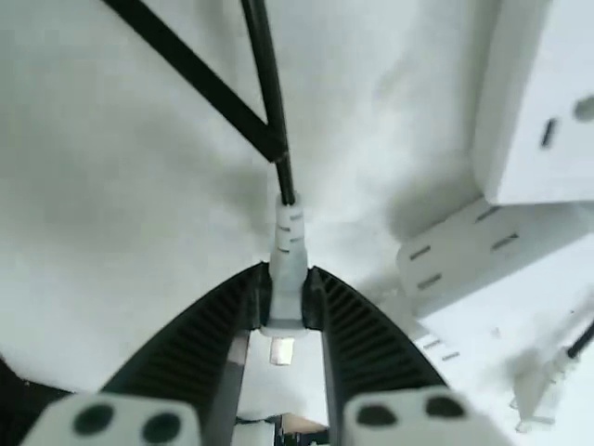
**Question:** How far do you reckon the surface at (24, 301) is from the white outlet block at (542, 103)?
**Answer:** Around 8.1 inches.

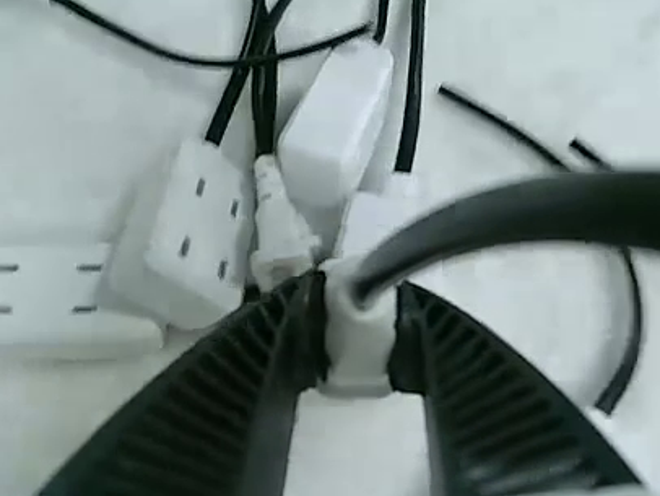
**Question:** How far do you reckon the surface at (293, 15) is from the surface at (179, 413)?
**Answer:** Around 8.1 inches.

